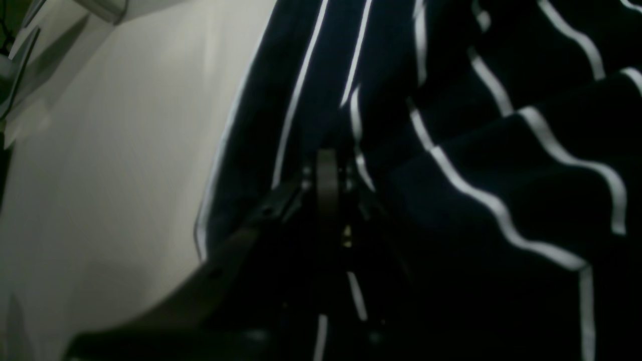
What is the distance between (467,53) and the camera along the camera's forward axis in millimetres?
125

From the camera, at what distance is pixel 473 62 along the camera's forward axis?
4.89 inches

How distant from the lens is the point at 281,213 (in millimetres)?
83

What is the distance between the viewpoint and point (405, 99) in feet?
0.42

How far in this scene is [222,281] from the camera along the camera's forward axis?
0.06 metres
